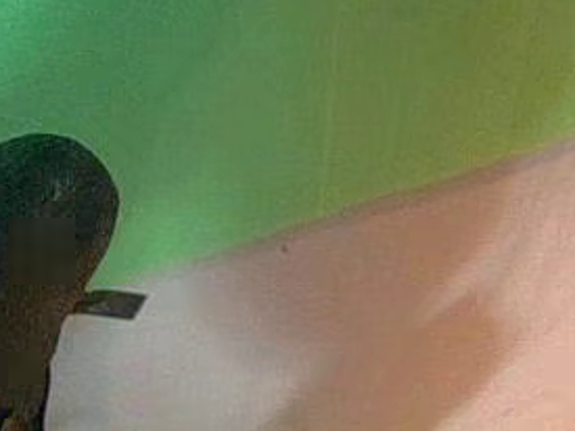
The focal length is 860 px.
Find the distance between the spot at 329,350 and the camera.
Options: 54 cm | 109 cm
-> 54 cm
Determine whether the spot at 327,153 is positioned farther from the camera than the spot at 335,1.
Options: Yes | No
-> Yes
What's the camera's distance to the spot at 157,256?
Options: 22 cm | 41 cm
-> 41 cm
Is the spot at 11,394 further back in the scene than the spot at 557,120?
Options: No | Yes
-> No
